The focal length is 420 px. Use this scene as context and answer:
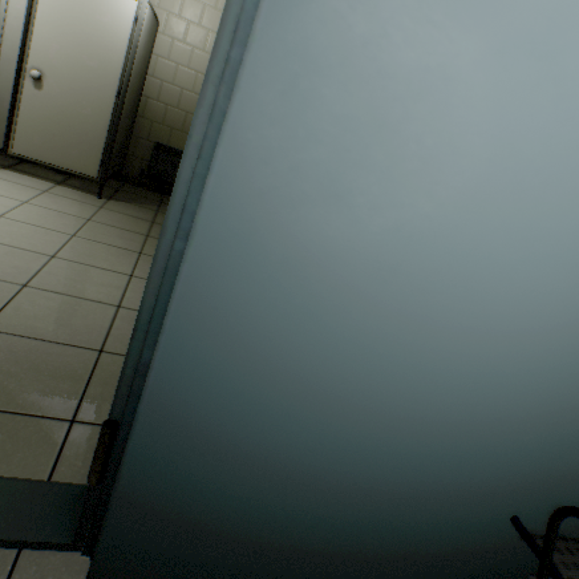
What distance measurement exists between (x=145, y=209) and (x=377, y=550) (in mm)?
4239

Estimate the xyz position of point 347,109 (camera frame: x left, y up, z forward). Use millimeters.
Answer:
(-110, 344, 787)

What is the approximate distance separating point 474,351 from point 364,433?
1.11 feet

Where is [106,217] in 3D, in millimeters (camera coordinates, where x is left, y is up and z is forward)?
(1704, 688, 3973)

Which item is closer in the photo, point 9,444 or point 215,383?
point 215,383

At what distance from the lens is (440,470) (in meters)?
1.16

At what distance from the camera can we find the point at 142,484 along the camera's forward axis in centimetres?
106

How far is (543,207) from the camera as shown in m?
0.91

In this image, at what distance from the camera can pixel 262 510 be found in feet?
3.72

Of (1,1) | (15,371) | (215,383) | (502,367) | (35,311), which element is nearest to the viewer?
(215,383)

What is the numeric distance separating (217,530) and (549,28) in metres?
1.36

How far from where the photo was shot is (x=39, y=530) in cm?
122

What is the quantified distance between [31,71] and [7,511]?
4076 millimetres

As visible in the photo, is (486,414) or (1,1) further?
(1,1)

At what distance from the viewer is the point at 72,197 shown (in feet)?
13.6

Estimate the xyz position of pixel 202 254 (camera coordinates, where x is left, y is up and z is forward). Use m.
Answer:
(0.18, 0.07, 0.86)

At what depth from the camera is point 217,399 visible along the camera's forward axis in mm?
993

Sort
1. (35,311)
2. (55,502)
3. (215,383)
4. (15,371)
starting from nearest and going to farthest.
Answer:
(215,383), (55,502), (15,371), (35,311)

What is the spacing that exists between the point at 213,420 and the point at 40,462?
0.81m

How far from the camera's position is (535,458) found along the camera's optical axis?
118cm

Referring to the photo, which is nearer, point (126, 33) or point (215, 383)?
point (215, 383)

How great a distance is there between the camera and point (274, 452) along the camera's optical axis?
1068 millimetres

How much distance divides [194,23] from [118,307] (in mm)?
4105
